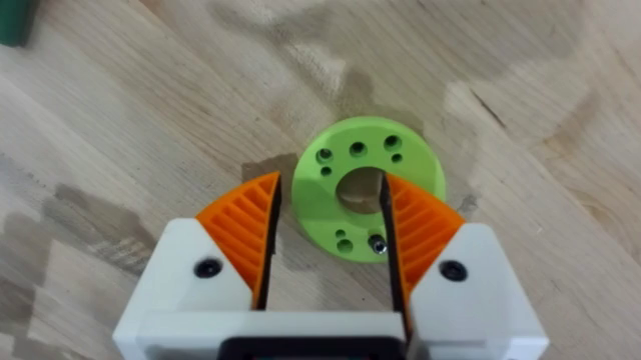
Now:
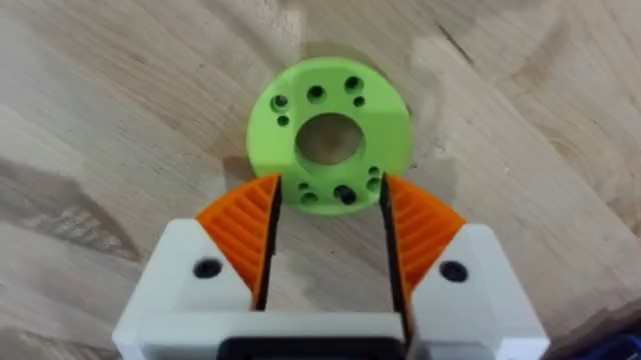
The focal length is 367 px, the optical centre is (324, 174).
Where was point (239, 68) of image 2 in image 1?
[290, 122]
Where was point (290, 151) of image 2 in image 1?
[331, 199]
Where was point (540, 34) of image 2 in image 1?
[571, 104]
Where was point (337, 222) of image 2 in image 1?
[369, 269]
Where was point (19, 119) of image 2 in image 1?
[98, 156]
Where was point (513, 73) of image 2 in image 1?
[545, 138]
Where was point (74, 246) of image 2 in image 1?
[126, 273]
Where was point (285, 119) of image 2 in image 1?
[328, 170]
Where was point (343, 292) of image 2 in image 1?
hidden
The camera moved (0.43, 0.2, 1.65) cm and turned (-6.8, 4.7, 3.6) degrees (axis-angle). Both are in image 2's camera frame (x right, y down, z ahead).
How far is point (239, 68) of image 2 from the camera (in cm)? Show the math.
Same point in image 1: (290, 122)
Lens distortion: small
With the camera's turn undone = (290, 122) rotated by (6.8, -4.7, -3.6) degrees = (253, 79)
Shift in x = 253 - 239 = 14 px
Pixels from centre = 253 - 324 = -71 px
Depth = (focal length × move right - pixels from centre × move ahead) / shift = (367 × 0.43 - (-71) × 1.65) / 14 = (157.81 - (-117.15)) / 14 = 274.96 / 14 = 19.6 cm
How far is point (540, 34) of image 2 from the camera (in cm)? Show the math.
Same point in image 1: (571, 104)
Lens distortion: small
With the camera's turn undone = (571, 104) rotated by (6.8, -4.7, -3.6) degrees = (530, 48)
Shift in y = 48 - 34 = 14 px
Pixels from centre = 48 - 174 = -126 px
Depth = (focal length × move down - pixels from centre × move ahead) / shift = (367 × 0.2 - (-126) × 1.65) / 14 = (73.4 - (-207.9)) / 14 = 281.3 / 14 = 20.1 cm
